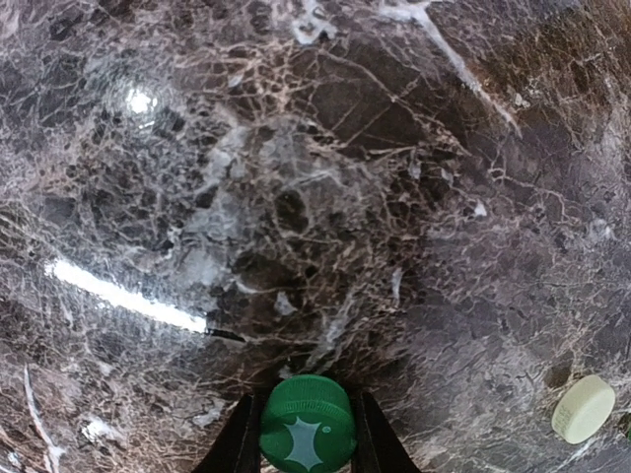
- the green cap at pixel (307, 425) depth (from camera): 3.1 inches
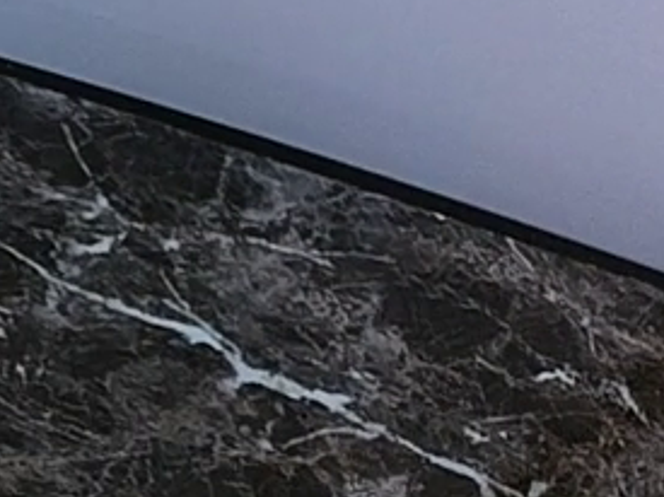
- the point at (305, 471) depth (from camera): 14.2 inches
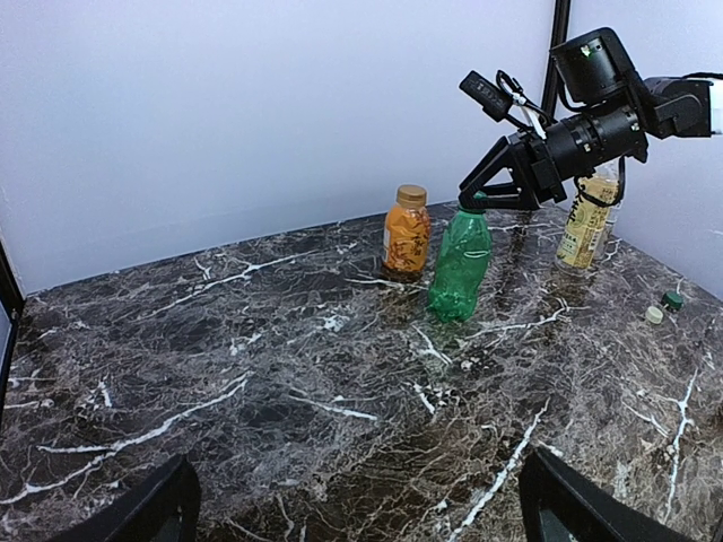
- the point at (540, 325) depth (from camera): 18.1 inches
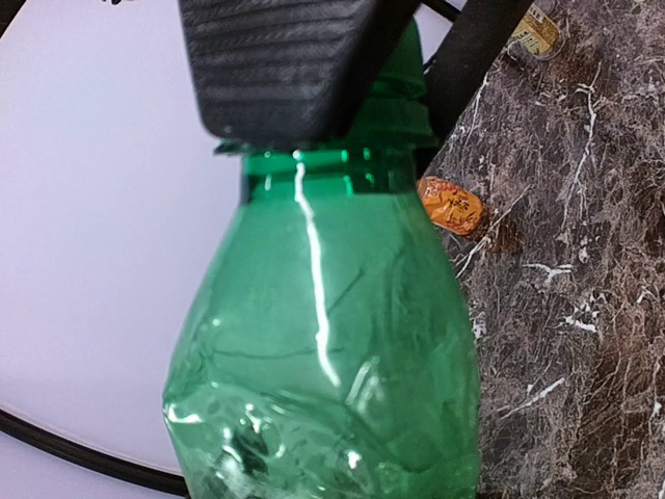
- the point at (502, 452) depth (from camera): 11.5 inches
